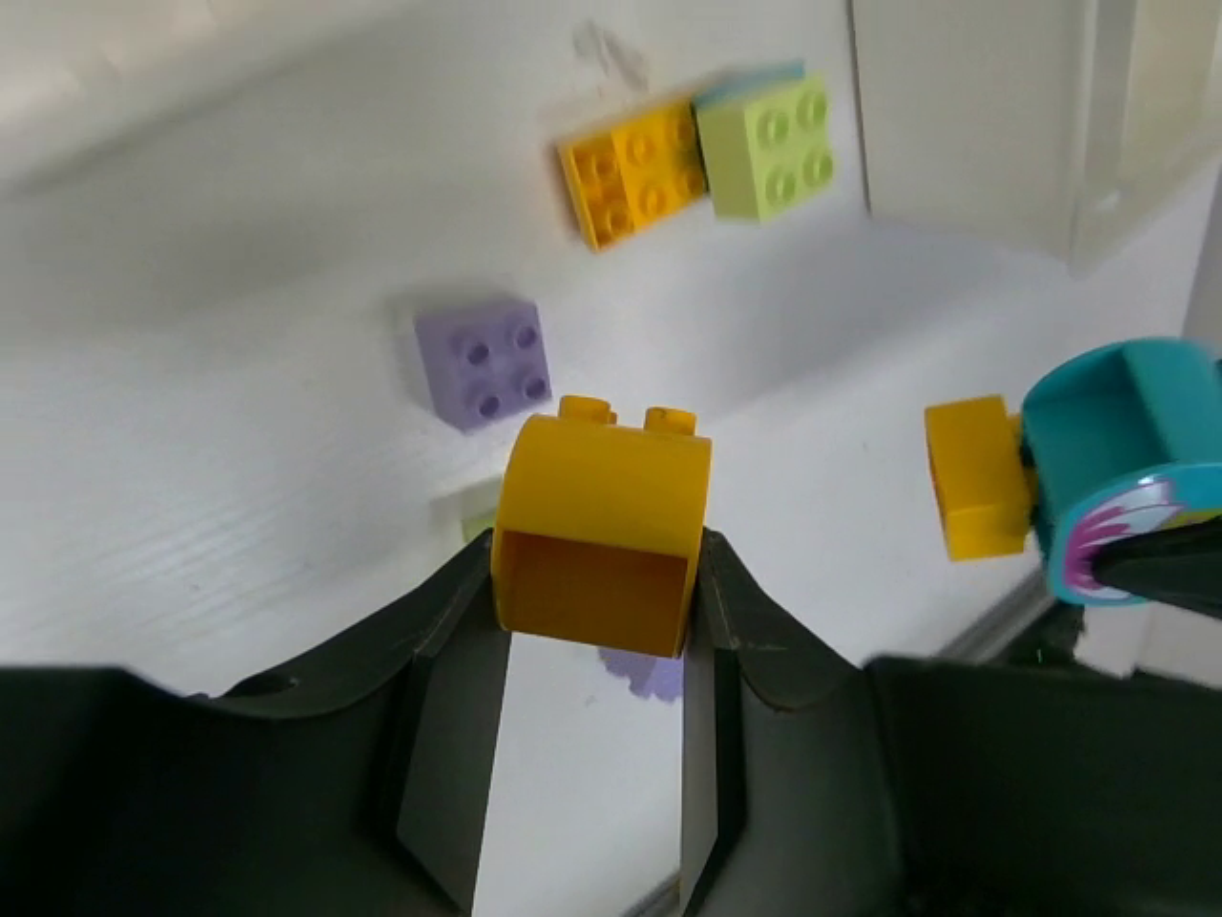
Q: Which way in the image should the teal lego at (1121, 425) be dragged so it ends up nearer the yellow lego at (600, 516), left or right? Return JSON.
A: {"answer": "left"}
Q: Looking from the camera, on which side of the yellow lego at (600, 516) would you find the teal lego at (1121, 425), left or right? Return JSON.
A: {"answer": "right"}
